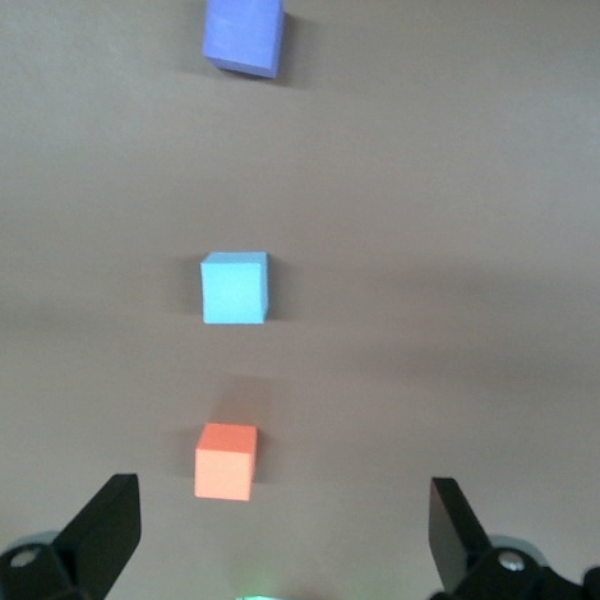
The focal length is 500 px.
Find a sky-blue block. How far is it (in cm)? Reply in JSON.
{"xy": [235, 275], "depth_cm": 48.6}
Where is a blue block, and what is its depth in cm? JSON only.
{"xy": [244, 28], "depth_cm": 42.0}
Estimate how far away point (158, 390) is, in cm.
58.6
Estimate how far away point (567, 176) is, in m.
0.524
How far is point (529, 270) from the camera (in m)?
0.554
